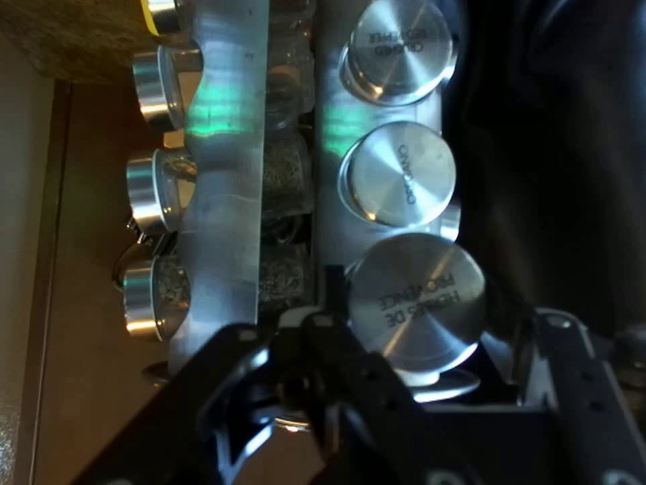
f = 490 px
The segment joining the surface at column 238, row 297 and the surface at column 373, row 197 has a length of 7.8 centimetres.
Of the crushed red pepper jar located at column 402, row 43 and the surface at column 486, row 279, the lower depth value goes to the surface at column 486, row 279.
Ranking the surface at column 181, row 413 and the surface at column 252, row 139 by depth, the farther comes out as the surface at column 252, row 139.
